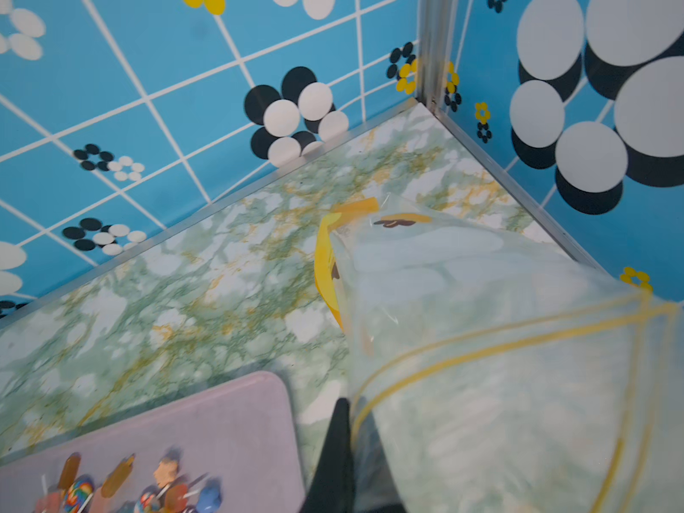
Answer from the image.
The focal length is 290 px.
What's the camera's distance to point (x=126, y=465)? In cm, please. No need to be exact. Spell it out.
thirty-two centimetres

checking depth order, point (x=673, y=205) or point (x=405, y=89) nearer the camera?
point (x=673, y=205)

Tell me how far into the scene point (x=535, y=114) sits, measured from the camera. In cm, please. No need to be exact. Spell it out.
thirty-six centimetres

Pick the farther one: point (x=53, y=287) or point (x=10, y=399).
point (x=53, y=287)

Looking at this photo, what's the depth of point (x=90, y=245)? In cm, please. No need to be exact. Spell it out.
forty-five centimetres

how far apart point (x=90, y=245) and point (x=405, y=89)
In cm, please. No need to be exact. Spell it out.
fifty-seven centimetres

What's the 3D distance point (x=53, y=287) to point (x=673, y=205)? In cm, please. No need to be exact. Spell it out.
eighty-one centimetres

